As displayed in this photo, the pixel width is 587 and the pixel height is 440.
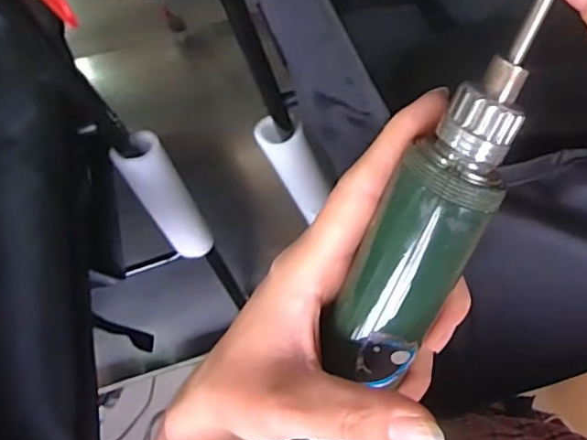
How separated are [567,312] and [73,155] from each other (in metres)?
0.40

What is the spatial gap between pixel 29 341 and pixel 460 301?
0.32 metres

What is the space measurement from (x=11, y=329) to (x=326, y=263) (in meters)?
0.30

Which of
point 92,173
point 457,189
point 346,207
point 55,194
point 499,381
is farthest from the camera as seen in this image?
point 92,173

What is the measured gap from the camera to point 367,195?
8.26 inches

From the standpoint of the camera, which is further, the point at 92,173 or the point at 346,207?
the point at 92,173

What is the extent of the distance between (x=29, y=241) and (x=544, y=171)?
37.1cm

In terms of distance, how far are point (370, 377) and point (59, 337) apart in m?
0.29

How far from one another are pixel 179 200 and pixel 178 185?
0.02m

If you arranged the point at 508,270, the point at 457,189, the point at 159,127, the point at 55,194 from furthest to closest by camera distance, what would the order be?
the point at 159,127, the point at 55,194, the point at 508,270, the point at 457,189

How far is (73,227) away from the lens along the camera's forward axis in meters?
0.47

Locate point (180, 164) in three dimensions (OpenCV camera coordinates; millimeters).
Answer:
(-161, -82, 918)

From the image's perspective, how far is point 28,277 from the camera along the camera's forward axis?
450mm

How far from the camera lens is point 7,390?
15.97 inches

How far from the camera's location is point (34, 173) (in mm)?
478

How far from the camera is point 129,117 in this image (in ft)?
3.41

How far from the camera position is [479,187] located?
18.3cm

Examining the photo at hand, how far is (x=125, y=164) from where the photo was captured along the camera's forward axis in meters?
0.55

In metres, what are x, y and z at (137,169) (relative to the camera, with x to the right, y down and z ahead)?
(-0.135, -0.044, 0.558)

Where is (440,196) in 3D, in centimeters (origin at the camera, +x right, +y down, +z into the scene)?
(4.9, -0.8, 18.4)

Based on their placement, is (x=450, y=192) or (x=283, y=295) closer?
(x=450, y=192)

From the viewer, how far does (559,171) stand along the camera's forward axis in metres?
0.27

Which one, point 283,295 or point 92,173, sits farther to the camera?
point 92,173
